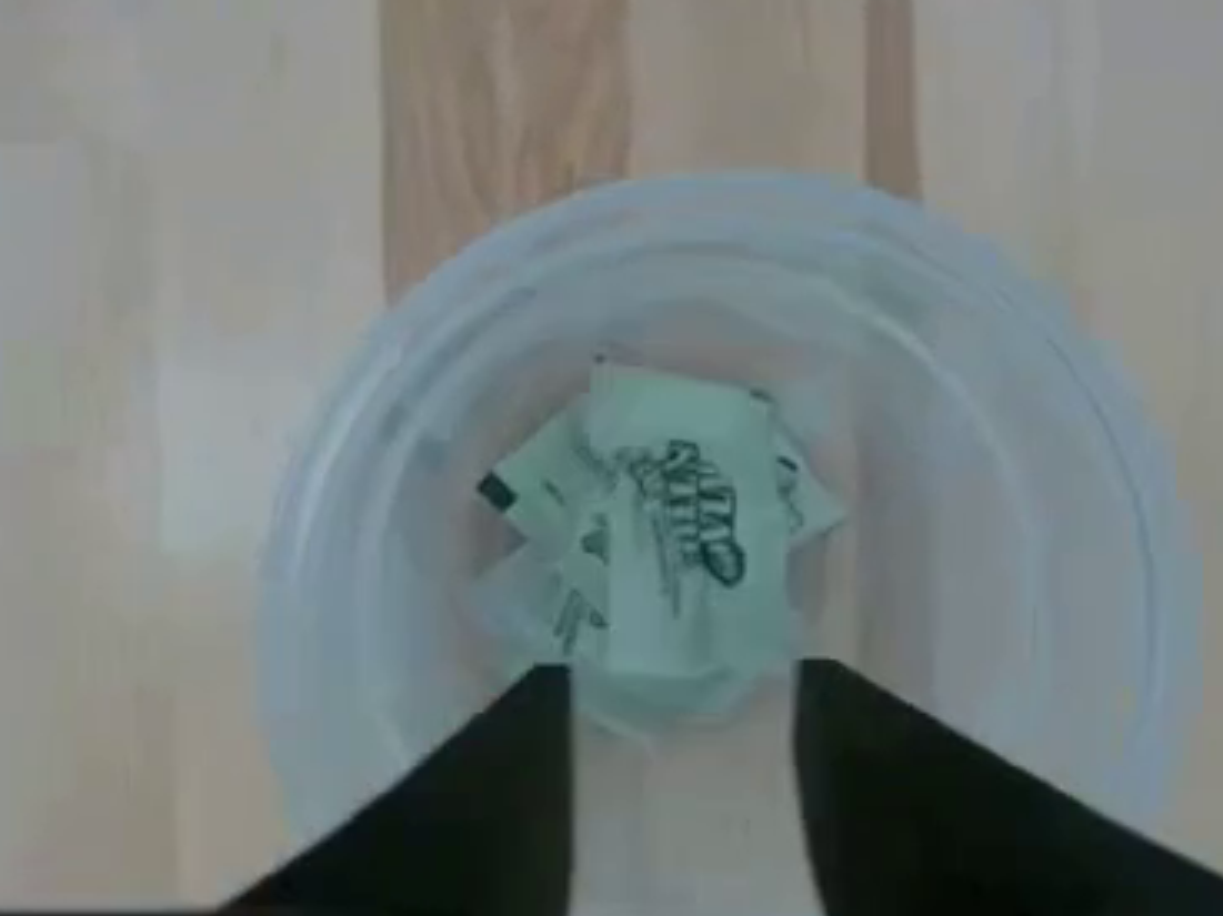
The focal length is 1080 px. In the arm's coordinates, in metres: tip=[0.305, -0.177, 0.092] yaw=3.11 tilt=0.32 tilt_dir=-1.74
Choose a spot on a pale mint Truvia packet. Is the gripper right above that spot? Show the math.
Pale mint Truvia packet: pixel (661, 494)
Spot straight below the gripper: (643, 632)
Offset right in the image ≈ 0.003 m
Offset up in the image ≈ 0.022 m
Image right, in the arm's axes = (cos(yaw), sin(yaw)) = (cos(3.11), sin(3.11)) = (-1.000, 0.032)
Image up, in the arm's axes = (-sin(yaw), cos(yaw)) = (-0.032, -1.000)
Move = offset right × image right + offset up × image up = 0.003 × (-1.000, 0.032) + 0.022 × (-0.032, -1.000) = (-0.004, -0.022) m
Target = tip + move = (0.305, -0.177) + (-0.004, -0.022) = (0.301, -0.199) m
Distance to move = √((-0.004)² + (-0.022)²) = 0.022 m
Lined up (within 0.02 m)? 0.022 ≥ 0.02, so no
